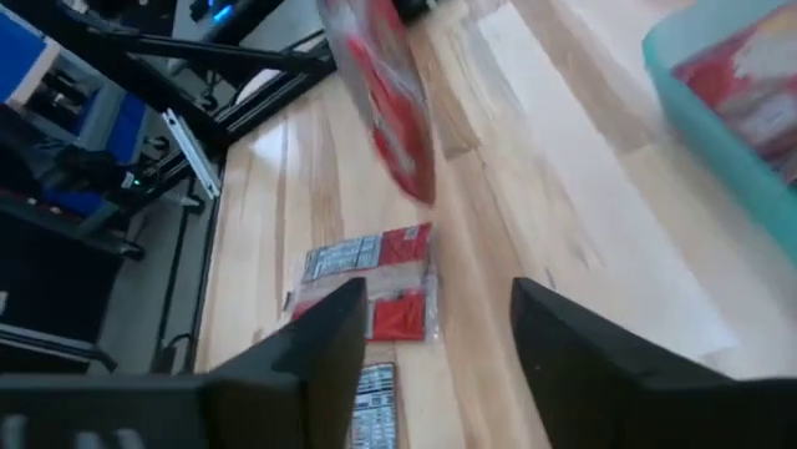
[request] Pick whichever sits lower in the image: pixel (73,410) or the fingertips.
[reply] pixel (73,410)
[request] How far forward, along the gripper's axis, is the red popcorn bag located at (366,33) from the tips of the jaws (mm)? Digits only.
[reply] 99
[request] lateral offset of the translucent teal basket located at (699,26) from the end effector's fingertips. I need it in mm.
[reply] right by 191
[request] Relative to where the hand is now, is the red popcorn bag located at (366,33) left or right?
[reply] left
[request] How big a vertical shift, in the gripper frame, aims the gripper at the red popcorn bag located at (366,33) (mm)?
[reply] up by 73
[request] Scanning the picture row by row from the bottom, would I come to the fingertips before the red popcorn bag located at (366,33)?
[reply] yes
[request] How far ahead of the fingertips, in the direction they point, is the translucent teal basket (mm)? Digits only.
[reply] 209
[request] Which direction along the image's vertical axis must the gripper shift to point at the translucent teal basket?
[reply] up
